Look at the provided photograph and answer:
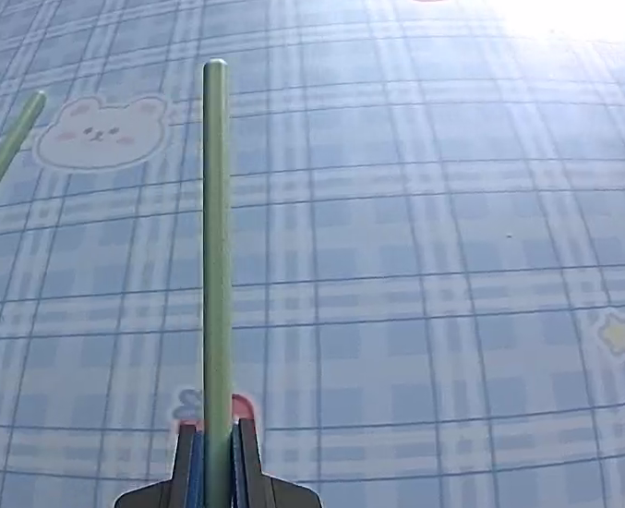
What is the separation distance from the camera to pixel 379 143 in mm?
223

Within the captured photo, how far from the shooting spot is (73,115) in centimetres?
25.3

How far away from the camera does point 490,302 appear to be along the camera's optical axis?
18.1cm

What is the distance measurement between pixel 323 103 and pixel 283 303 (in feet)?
0.320

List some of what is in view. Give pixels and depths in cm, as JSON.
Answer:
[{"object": "counter", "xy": [546, 211], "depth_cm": 20.0}, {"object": "slim pale-green chopstick", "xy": [214, 248], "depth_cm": 13.6}]

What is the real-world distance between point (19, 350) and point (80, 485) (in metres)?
0.058

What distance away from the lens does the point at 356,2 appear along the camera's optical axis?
11.24 inches

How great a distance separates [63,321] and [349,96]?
14.9cm

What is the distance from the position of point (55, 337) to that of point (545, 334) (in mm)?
166

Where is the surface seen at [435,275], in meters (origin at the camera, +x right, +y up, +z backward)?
(0.041, -0.007, -0.188)

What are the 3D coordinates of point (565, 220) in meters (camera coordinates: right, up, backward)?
(0.094, 0.014, -0.197)

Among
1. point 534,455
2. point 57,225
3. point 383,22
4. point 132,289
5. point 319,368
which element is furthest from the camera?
point 383,22

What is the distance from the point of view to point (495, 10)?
276 mm

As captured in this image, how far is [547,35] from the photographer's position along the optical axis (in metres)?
0.262

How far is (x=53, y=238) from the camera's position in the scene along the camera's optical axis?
0.210m

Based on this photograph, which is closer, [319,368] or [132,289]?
[319,368]

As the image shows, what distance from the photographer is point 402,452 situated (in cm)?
15.6

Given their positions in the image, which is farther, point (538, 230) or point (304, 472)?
point (538, 230)
